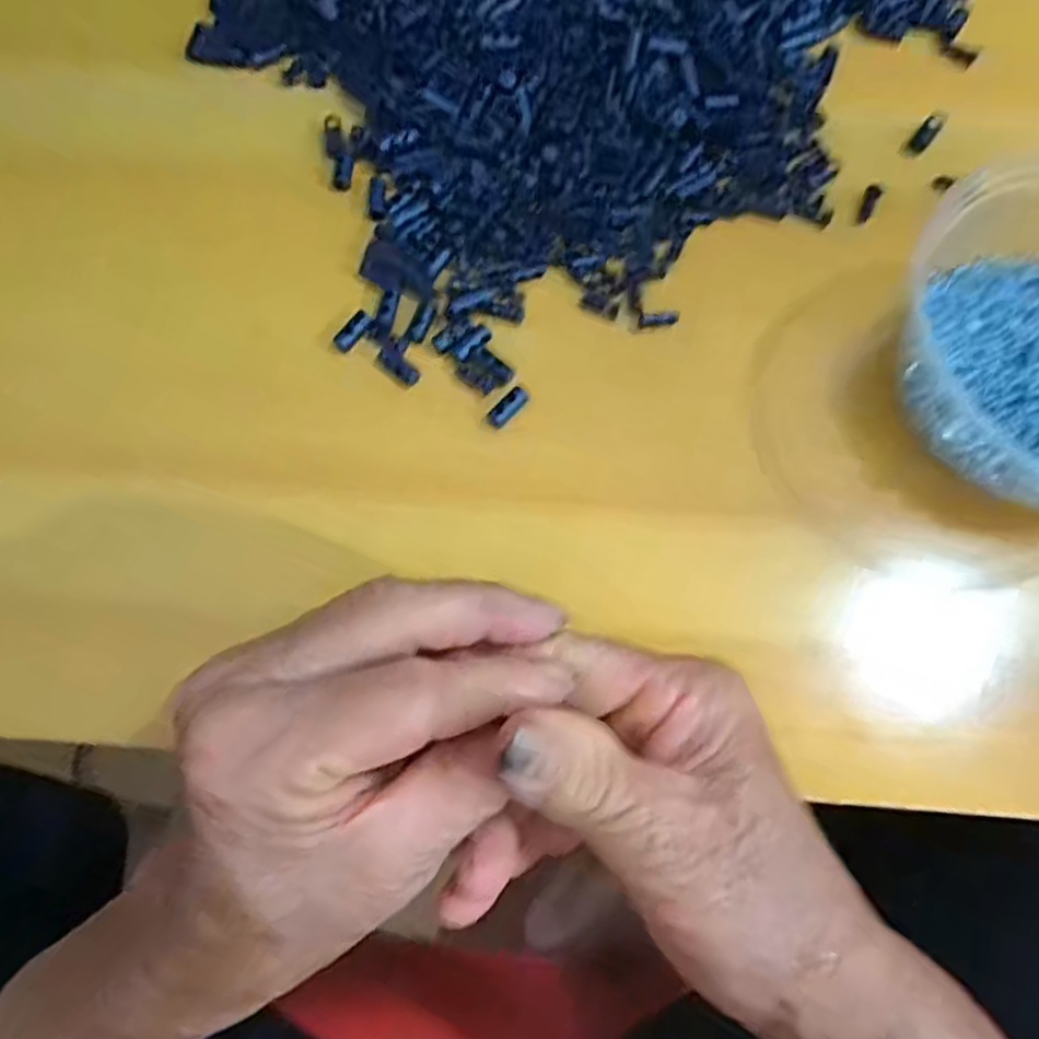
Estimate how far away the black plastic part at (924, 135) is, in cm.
31.8
